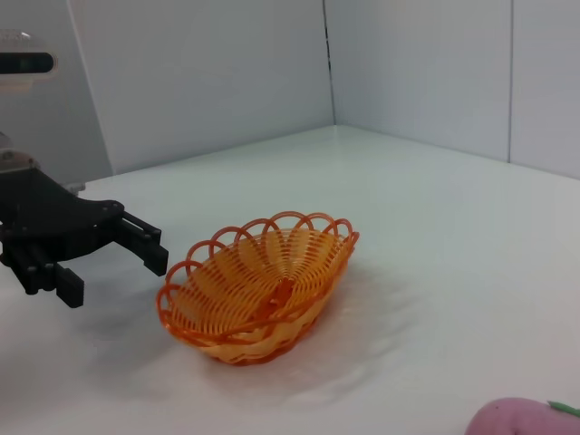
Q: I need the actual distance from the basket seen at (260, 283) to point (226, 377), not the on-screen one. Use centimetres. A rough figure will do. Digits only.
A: 8
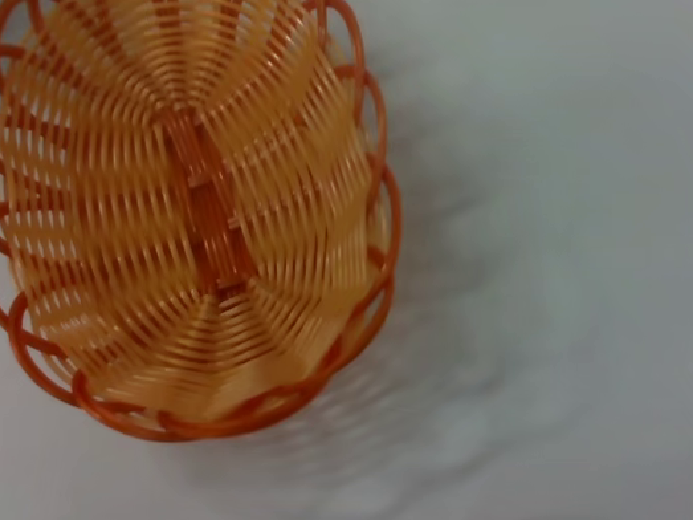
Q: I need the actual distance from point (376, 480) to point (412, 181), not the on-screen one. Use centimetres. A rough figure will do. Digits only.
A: 10
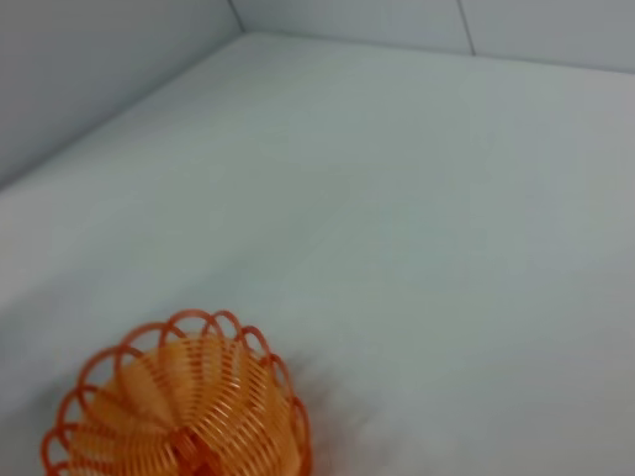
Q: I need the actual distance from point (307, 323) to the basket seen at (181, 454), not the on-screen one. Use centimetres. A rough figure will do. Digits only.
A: 10
